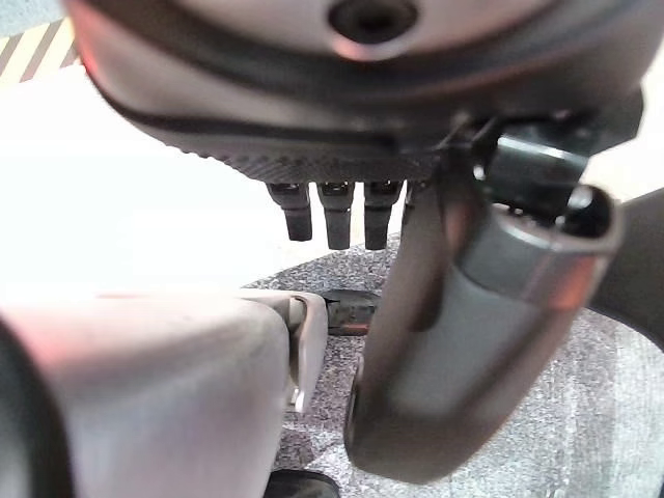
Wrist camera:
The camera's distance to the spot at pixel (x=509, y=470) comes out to 518 mm.
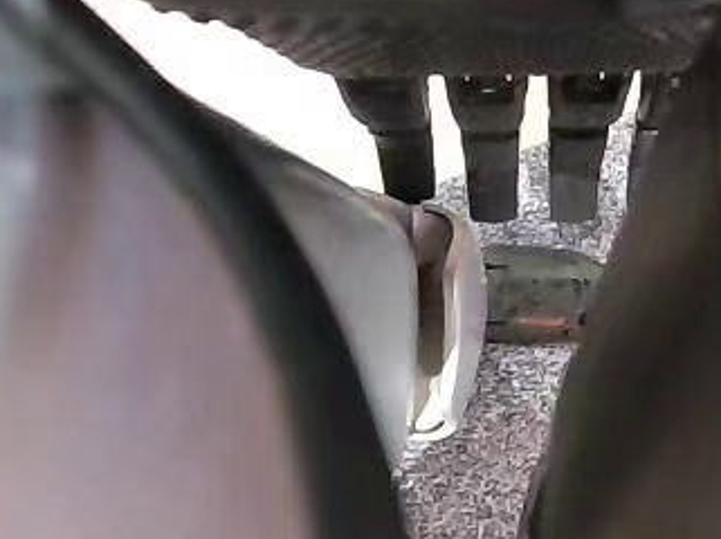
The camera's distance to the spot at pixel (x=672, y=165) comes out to 60 mm.
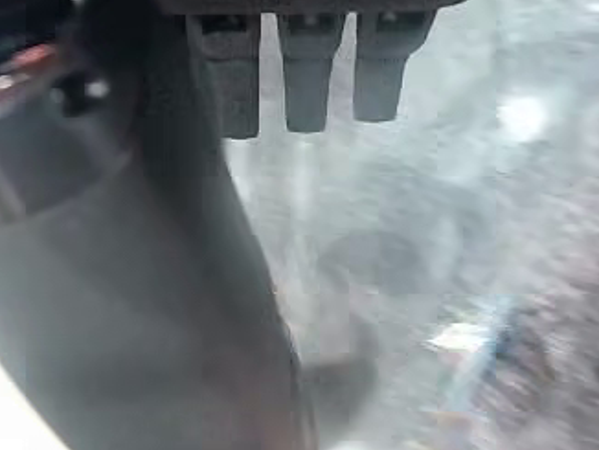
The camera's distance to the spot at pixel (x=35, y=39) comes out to 59 mm.
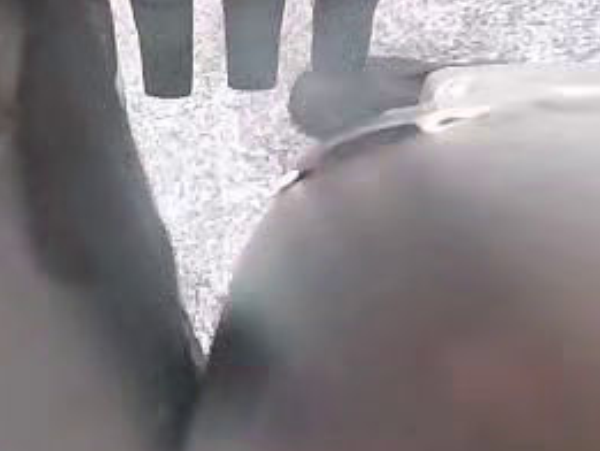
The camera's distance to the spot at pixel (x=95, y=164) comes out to 72 mm.
